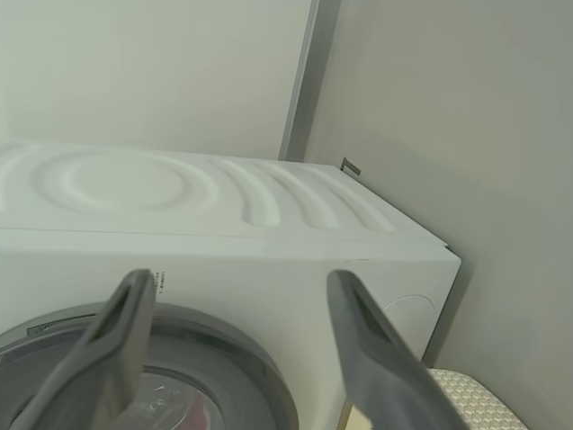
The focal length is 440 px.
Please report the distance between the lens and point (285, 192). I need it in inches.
27.1 inches

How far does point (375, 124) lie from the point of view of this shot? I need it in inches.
34.9 inches

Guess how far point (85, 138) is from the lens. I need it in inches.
35.8 inches

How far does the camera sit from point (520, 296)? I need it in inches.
20.6 inches

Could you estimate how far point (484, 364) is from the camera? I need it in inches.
21.5 inches

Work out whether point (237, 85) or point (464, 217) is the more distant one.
point (237, 85)

